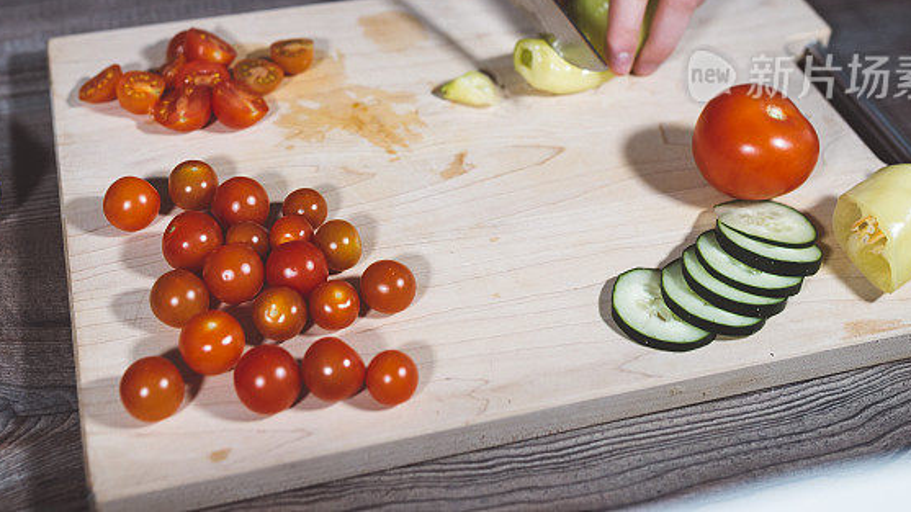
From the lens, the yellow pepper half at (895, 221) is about 71.3 cm away.
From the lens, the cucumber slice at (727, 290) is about 70.6 cm away.
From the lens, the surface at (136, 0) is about 96.3 cm away.
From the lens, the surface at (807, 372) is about 71.3 cm away.
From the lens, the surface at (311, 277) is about 71.3 cm away.
